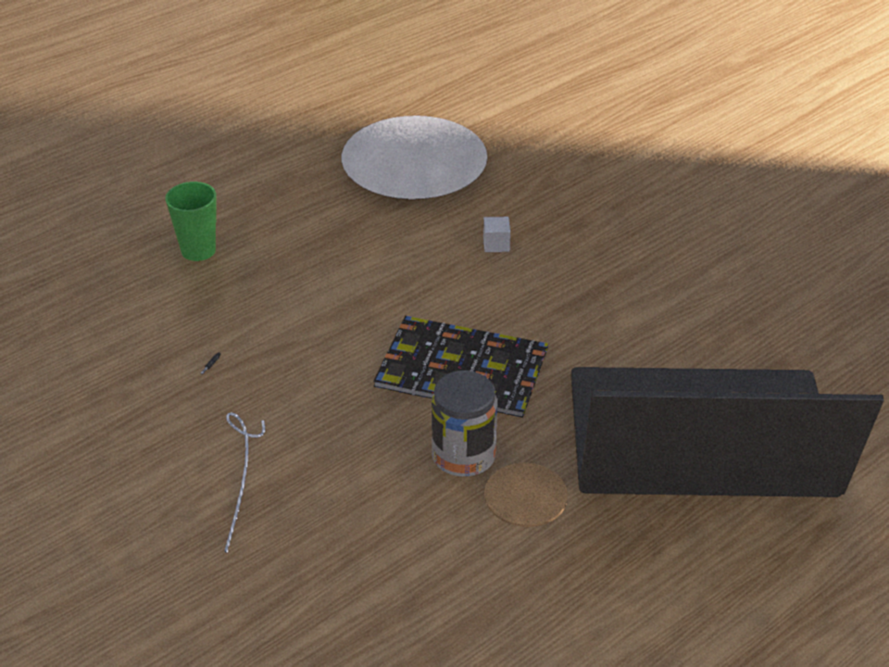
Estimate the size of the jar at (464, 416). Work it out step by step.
Actual size ≈ 12.7 cm
Edge pixels: (464, 371), (464, 475)
Size in the image = 475 - 371 = 104 px
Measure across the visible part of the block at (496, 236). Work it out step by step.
Actual size ≈ 4.9 cm
Edge pixels: (496, 217), (496, 251)
Size in the image = 251 - 217 = 34 px
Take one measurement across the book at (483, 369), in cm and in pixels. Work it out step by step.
Actual size ≈ 20.0 cm
Edge pixels: (388, 350), (535, 380)
Size in the image = √((535 - 388)² + (380 - 350)²) = 150 px
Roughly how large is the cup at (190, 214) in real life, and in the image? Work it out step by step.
Actual size ≈ 11.1 cm
Edge pixels: (190, 182), (190, 259)
Size in the image = 259 - 182 = 77 px
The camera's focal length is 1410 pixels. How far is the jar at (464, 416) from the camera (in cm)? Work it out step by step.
Depth = focal length · actual size / size in the image = 1410 · 12.7 / 104 = 172.2 cm
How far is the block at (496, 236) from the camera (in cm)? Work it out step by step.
Depth = focal length · actual size / size in the image = 1410 · 4.9 / 34 = 203.2 cm
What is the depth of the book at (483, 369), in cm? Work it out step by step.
Depth = focal length · actual size / size in the image = 1410 · 20.0 / 150 = 188.0 cm
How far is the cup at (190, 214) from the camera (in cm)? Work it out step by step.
Depth = focal length · actual size / size in the image = 1410 · 11.1 / 77 = 203.3 cm
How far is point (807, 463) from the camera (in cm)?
162.0
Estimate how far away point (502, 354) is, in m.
1.85
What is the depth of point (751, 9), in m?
2.57
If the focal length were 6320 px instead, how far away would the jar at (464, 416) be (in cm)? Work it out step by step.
Depth = focal length · actual size / size in the image = 6320 · 12.7 / 104 = 771.8 cm
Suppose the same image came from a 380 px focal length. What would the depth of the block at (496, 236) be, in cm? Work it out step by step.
Depth = focal length · actual size / size in the image = 380 · 4.9 / 34 = 54.8 cm
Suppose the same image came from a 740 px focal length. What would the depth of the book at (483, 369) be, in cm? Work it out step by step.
Depth = focal length · actual size / size in the image = 740 · 20.0 / 150 = 98.7 cm
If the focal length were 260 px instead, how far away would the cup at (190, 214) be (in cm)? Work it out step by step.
Depth = focal length · actual size / size in the image = 260 · 11.1 / 77 = 37.5 cm
